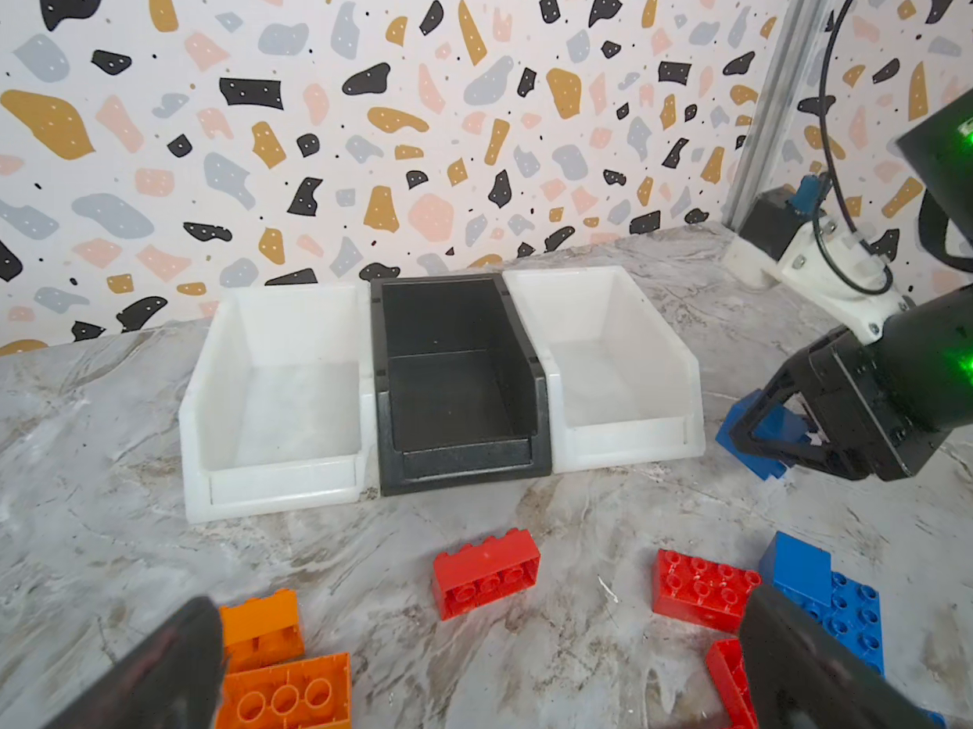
> Hauling the red lego located at (476,574) over to the blue brick located at (795,565), which side of the red lego located at (476,574) is the trailing side, left or right?
(a) left
(b) right
(a)
> With the camera's leftward direction counted as positive, is the sideways correction the gripper needs to line up with the blue brick located at (795,565) positive or negative?
(a) negative
(b) positive
(a)
> Suppose something hits the red lego located at (476,574) on the side next to the blue lego located at (784,425). Does the red lego located at (476,574) move right or left in the image?
(a) right
(b) left
(b)
> If one arm comes in from the left edge of the photo and another from the right, which arm is nearer to the blue lego located at (784,425), right or left?
(a) right
(b) left
(a)
